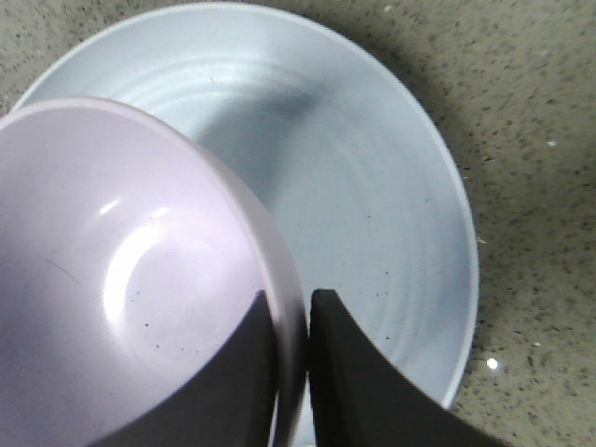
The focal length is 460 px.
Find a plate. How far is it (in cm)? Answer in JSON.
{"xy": [372, 186], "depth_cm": 19.9}
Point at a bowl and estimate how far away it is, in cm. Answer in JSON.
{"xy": [113, 280], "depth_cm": 16.7}
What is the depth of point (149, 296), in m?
0.166
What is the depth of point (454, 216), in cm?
17.7
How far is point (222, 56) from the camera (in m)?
0.208
